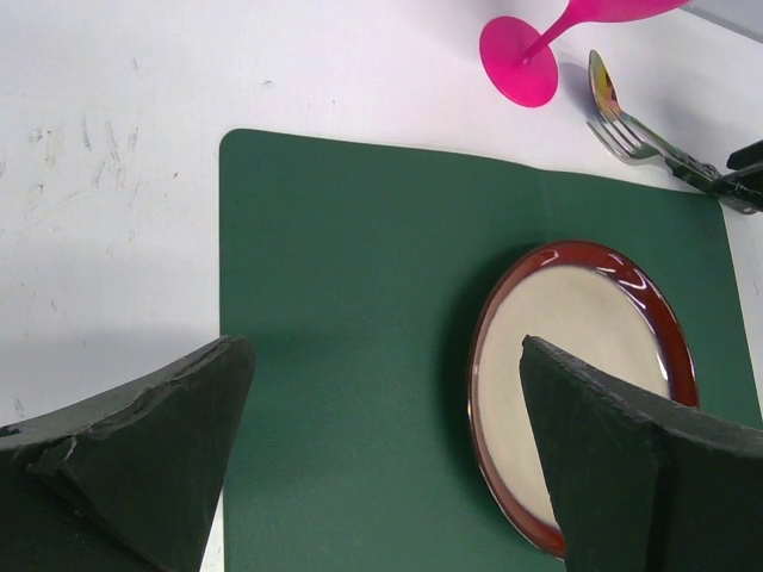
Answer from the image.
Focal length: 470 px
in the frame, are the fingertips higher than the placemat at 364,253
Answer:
No.
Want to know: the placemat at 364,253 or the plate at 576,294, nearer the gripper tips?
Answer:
The placemat.
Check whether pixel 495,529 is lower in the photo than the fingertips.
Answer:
Yes.
